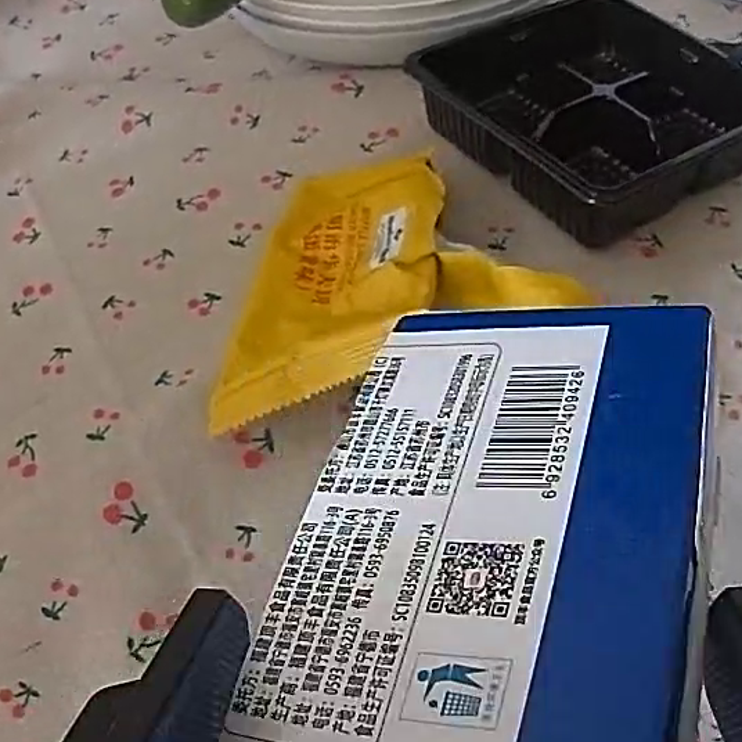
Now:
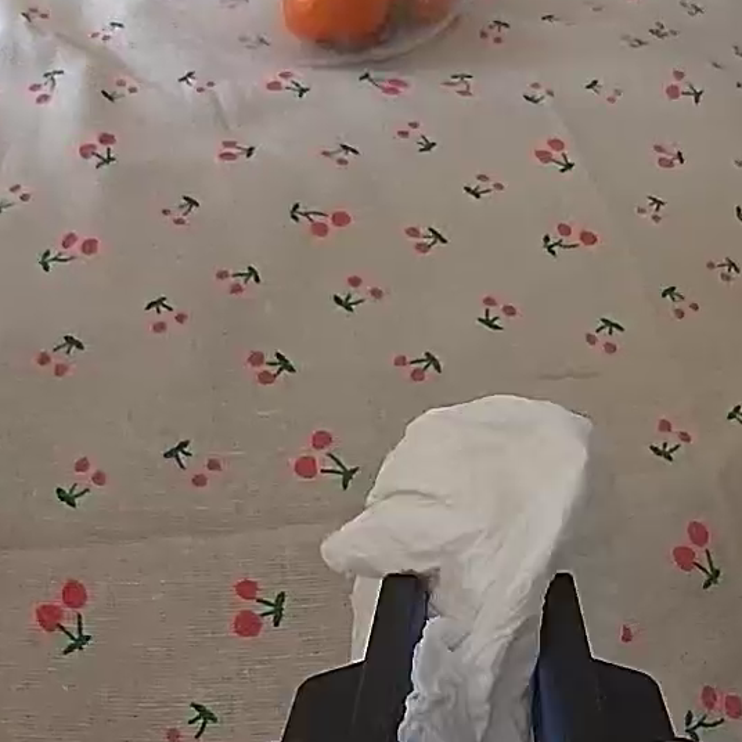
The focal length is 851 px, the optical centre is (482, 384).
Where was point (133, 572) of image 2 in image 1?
out of view
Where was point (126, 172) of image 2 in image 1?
out of view
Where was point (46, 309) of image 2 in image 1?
out of view
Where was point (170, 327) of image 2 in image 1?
out of view
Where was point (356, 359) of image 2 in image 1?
out of view
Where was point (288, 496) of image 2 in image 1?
out of view
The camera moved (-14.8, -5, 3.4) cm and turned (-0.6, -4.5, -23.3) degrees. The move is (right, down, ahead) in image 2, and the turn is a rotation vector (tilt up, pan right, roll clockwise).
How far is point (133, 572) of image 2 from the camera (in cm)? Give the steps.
Match in image 1: out of view, so can't triangulate
Depth by eye: about 18.0 cm
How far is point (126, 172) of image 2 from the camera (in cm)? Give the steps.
Match in image 1: out of view, so can't triangulate
Depth by eye: about 24.3 cm
